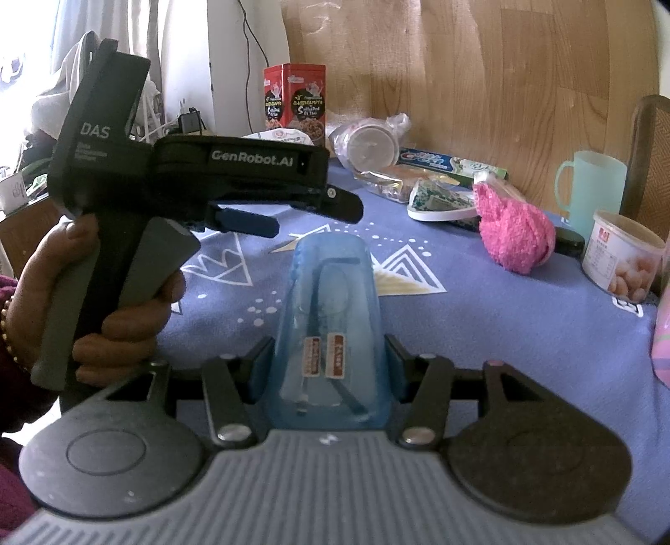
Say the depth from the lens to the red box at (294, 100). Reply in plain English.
The camera's distance to the red box at (294, 100) comes out to 46.4 centimeters.
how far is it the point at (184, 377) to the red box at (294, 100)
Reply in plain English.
In the real scene, the point at (184, 377) and the red box at (294, 100) are separated by 49.3 centimeters, point to point.
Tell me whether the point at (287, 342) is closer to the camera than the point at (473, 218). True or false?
true
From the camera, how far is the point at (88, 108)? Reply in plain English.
The picture puts the point at (88, 108) at a depth of 9.7 centimeters.
